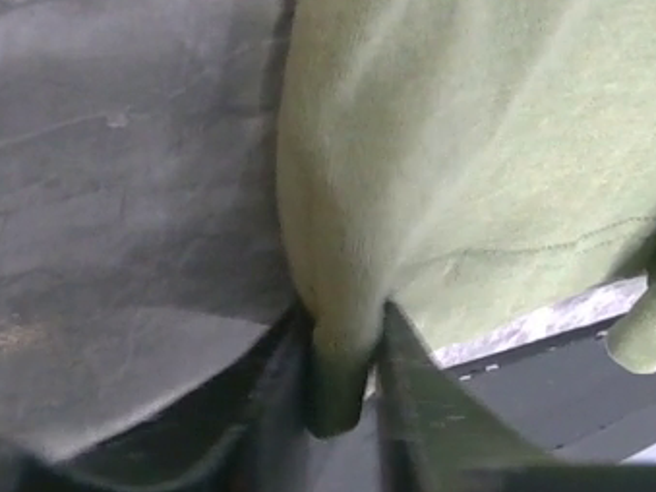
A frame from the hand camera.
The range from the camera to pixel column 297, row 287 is 0.133 m.
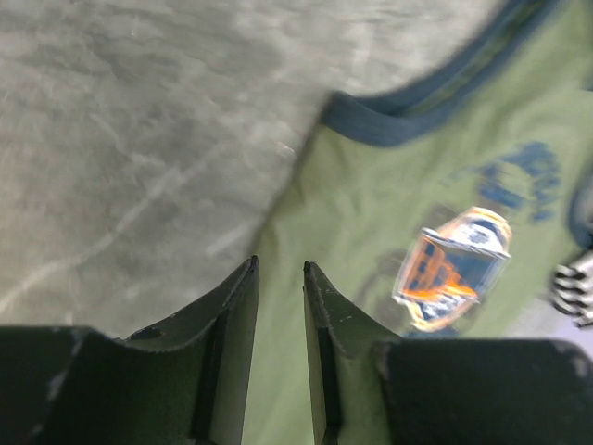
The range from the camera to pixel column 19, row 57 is 0.116 m.
